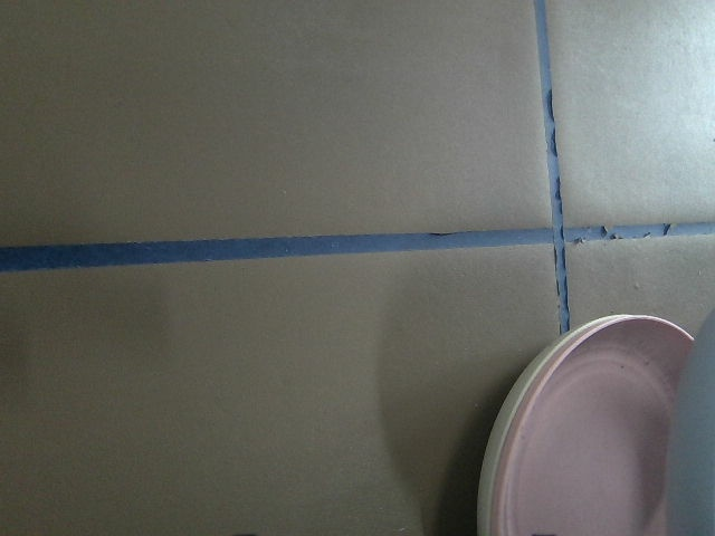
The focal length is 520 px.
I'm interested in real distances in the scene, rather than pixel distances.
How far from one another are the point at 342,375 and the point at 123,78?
0.566 feet

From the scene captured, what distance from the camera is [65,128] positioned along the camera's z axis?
214mm

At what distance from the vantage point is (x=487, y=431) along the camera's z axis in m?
0.310

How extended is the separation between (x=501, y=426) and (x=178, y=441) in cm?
16.9

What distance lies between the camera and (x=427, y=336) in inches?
11.53

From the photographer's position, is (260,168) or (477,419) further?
(477,419)

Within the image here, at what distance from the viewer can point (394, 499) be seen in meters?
0.281

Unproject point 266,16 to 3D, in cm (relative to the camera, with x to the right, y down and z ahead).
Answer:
(-4.5, -12.5, 25.5)

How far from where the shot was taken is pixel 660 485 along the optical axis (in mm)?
365

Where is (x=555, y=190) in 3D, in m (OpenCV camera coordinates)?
(0.131, -0.053, 0.343)

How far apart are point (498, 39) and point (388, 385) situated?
0.223m

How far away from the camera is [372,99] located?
28.1 centimetres

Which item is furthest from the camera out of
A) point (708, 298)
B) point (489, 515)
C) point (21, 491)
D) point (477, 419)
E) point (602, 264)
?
point (708, 298)

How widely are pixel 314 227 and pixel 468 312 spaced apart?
108mm

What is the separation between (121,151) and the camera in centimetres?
22.4

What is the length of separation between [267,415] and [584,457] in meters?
0.209

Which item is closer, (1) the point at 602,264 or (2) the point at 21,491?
(2) the point at 21,491

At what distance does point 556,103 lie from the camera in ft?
1.131

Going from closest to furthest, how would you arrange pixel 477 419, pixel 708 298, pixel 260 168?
pixel 260 168
pixel 477 419
pixel 708 298

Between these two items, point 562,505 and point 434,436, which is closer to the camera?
point 434,436

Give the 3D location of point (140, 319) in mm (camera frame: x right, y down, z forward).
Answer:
(-94, 22, 225)

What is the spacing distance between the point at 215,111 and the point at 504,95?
181 mm

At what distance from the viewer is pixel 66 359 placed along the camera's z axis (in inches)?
8.35
